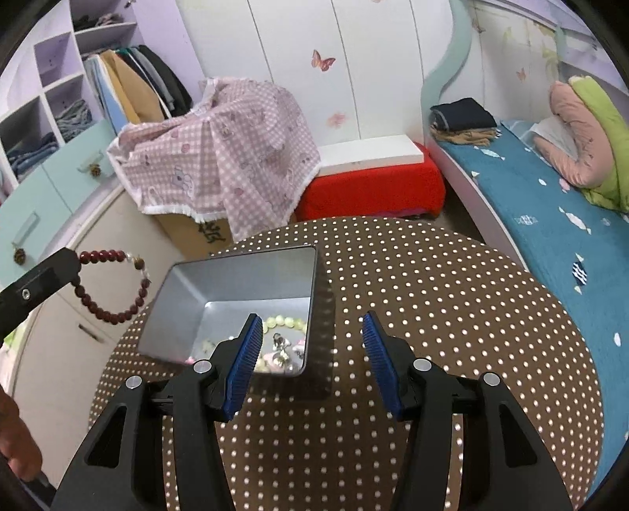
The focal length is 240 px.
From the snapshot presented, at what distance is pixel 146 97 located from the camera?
0.708m

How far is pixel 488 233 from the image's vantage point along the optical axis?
2.293ft

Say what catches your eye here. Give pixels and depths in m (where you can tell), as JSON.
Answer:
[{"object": "bracelet", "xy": [113, 286]}, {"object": "worktop", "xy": [431, 315], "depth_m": 0.182}, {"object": "grey metal tin", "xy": [251, 275], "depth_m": 0.206}]

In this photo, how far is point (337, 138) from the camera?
127.2 centimetres

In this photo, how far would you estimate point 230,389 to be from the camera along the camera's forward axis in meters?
0.069

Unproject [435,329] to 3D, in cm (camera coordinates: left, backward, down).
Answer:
(-10.1, -17.2, 5.5)

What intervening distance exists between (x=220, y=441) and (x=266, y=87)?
117.7 centimetres

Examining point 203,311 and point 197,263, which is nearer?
point 197,263

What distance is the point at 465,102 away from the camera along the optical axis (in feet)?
2.809

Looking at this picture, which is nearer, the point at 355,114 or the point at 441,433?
the point at 441,433

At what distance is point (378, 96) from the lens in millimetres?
1057

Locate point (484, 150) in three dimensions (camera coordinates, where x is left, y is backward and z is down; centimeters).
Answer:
(-82.7, -83.9, -52.5)

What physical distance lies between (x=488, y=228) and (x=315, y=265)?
2.727ft

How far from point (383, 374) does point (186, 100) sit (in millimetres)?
1425

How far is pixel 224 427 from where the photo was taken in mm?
158

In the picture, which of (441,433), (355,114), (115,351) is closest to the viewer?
(441,433)

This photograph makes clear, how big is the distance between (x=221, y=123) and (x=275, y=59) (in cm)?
74.8

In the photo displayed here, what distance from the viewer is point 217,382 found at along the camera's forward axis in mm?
71
